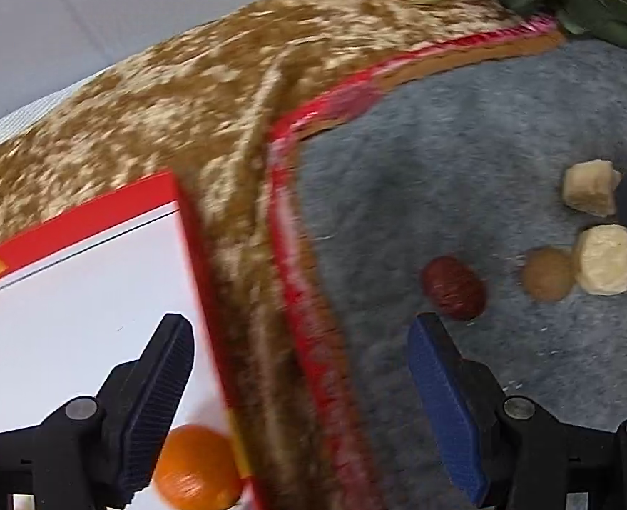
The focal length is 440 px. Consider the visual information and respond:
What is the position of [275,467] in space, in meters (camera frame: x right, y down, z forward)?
(-0.013, 0.079, 0.149)

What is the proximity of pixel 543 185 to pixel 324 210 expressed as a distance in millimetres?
97

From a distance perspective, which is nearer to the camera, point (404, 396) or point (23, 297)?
point (404, 396)

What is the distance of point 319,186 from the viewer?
186 millimetres

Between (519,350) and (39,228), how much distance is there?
0.756 ft

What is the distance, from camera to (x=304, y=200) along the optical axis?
0.608ft

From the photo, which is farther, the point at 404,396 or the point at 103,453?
the point at 404,396

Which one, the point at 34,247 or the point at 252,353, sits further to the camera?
the point at 34,247

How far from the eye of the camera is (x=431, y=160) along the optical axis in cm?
18.4

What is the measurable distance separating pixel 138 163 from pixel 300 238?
0.365ft

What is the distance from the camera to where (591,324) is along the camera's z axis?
151 mm

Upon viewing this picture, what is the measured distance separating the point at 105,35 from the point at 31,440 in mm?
302

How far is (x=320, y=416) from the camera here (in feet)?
0.506

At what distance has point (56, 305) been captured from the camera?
0.666 ft

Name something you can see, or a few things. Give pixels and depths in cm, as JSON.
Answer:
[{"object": "brown mottled cloth", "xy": [194, 97], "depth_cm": 24.0}, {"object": "small round brown fruit", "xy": [548, 273], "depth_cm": 14.8}, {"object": "flat red-rimmed white tray", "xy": [51, 304], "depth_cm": 20.4}]

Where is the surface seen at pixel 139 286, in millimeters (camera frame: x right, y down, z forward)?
(-82, 16, 198)

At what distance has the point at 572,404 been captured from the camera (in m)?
0.137

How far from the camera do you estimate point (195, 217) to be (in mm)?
202
